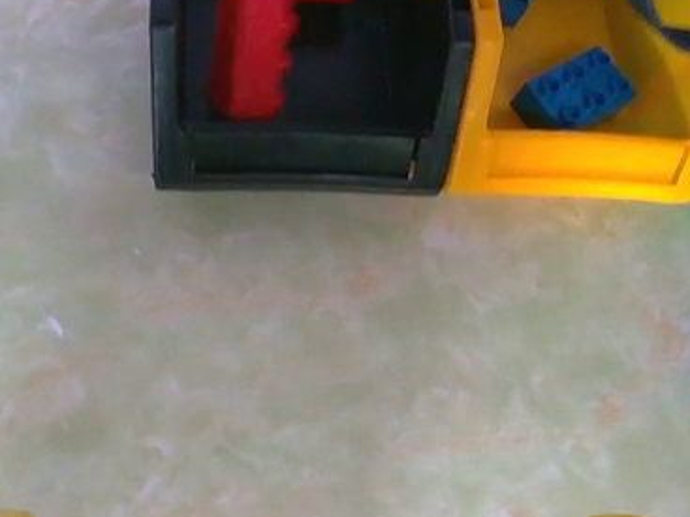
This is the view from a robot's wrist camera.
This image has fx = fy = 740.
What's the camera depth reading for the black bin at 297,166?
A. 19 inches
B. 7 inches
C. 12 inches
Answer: C.
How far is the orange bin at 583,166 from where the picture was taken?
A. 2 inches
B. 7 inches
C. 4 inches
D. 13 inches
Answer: D.
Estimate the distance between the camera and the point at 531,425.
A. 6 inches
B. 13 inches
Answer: B.
